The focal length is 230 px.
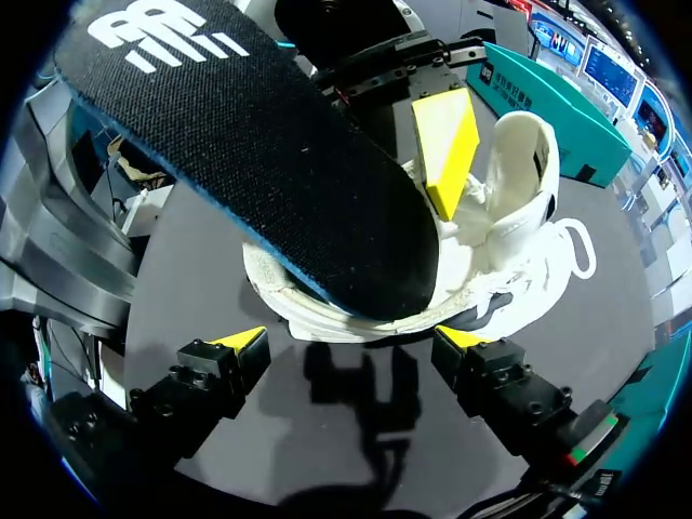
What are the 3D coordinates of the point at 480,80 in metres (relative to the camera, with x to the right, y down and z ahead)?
(0.306, -0.398, 0.367)

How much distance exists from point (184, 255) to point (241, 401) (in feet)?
0.764

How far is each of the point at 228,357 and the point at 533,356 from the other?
0.257 metres

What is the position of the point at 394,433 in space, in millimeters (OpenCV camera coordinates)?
(36, 154, 144)

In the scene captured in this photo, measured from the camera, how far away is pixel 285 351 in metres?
0.182

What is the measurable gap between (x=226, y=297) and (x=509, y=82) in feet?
1.879

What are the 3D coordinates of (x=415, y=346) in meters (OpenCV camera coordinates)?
(0.056, 0.084, 0.179)

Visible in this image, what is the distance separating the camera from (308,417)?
153 mm

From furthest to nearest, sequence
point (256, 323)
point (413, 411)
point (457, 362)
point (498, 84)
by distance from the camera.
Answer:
point (498, 84)
point (256, 323)
point (413, 411)
point (457, 362)

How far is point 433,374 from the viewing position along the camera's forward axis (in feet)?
0.544

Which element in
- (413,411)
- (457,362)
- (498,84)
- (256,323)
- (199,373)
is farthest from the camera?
(498,84)

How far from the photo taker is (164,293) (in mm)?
209

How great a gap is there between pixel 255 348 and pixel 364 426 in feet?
0.416

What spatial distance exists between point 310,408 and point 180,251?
0.788 feet

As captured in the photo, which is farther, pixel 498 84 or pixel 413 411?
pixel 498 84

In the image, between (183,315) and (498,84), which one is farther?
(498,84)

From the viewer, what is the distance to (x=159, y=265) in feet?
0.747

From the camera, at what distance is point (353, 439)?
0.469 ft

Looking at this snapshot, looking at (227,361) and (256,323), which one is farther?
(256,323)

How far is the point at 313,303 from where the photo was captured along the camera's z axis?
114 mm

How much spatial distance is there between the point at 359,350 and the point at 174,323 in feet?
0.678

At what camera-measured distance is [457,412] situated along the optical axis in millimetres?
146

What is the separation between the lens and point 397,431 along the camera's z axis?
0.473 ft
